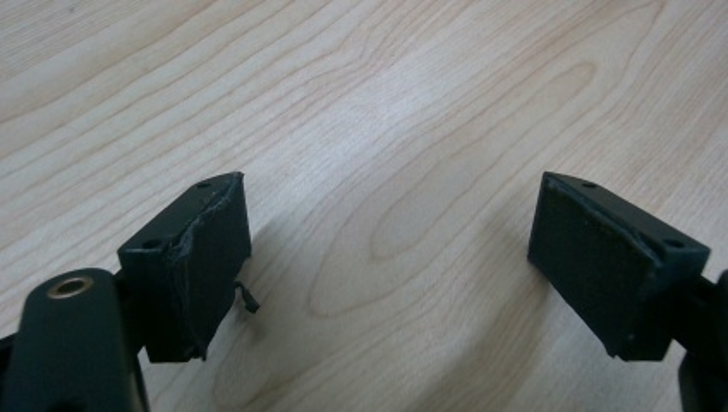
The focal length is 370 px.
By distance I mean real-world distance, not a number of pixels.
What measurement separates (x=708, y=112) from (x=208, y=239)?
15.5 centimetres

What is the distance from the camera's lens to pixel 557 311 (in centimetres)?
9.4

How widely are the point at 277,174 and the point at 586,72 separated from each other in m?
0.111

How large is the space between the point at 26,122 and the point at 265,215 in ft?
0.282

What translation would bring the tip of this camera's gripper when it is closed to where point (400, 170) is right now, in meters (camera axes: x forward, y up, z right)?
(0.000, 0.013, 0.001)

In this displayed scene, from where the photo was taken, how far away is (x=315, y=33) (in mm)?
135

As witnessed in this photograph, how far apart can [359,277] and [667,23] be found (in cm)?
15.0

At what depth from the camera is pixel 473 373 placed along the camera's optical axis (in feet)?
0.290

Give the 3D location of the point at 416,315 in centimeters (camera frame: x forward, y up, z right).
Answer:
(9.4, -2.7, 1.3)

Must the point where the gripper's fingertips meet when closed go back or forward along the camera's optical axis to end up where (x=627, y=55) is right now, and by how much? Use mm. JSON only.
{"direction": "forward", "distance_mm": 20}

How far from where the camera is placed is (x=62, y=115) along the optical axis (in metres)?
0.119

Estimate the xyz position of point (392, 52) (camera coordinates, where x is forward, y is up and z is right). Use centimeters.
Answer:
(13.2, 5.5, 1.0)

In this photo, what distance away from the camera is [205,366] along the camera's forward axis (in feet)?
0.292

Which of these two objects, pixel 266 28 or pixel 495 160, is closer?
pixel 495 160

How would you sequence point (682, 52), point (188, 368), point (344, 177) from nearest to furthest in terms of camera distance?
point (188, 368) → point (344, 177) → point (682, 52)

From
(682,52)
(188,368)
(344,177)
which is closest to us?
(188,368)

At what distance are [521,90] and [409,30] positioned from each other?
0.046m

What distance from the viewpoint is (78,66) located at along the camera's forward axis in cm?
12.8

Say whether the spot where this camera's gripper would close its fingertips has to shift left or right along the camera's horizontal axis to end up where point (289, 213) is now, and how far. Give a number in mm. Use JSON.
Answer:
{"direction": "left", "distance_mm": 31}

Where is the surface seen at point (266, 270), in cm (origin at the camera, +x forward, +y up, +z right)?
(9.9, -1.7, -2.6)

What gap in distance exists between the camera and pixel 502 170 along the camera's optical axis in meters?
0.112

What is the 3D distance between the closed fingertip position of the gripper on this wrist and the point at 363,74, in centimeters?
5.0

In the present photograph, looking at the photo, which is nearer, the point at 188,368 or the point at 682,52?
the point at 188,368

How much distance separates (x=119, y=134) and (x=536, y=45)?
0.145 metres

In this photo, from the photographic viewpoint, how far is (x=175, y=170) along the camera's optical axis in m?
0.111

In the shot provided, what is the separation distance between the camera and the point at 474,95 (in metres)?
0.124

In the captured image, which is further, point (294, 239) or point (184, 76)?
point (184, 76)
